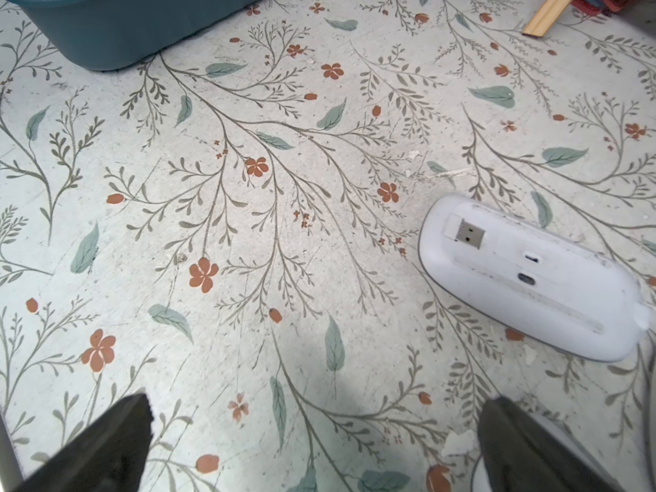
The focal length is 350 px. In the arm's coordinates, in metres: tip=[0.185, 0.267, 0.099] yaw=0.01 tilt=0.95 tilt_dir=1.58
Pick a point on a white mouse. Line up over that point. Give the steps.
White mouse: at (520, 277)
Spot straight below the gripper: (319, 414)
Error right in the image ≈ 0.102 m
Error up in the image ≈ 0.058 m
Image right, in the arm's axes = (cos(yaw), sin(yaw)) = (cos(0.01), sin(0.01)) = (1.000, 0.010)
Image up, in the arm's axes = (-sin(yaw), cos(yaw)) = (-0.010, 1.000)
Move = error right × image right + error up × image up = 0.102 × (1.000, 0.010) + 0.058 × (-0.010, 1.000) = (0.101, 0.059) m
Target = tip + move = (0.185, 0.267) + (0.101, 0.059) = (0.286, 0.326) m
Distance to move = √(0.101² + 0.059²) = 0.117 m
Lined up before moving (within 0.02 m)? 0.117 ≥ 0.02, so no
